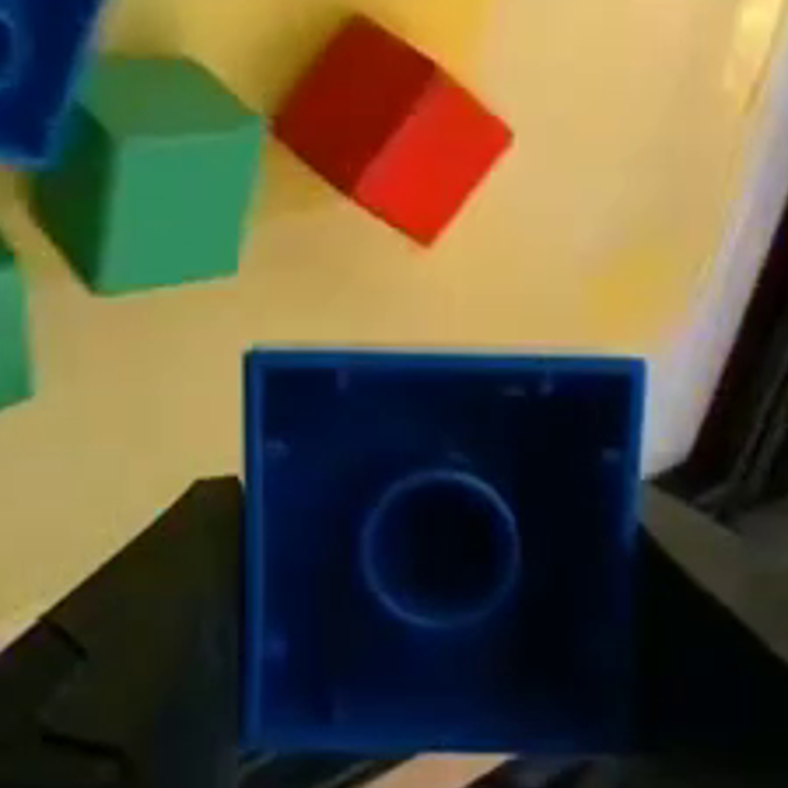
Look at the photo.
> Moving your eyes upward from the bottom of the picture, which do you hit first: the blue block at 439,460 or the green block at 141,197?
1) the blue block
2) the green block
1) the blue block
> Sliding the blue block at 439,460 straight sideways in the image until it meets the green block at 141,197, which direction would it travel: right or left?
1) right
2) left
2) left
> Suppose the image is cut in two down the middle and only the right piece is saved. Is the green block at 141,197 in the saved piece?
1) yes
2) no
2) no
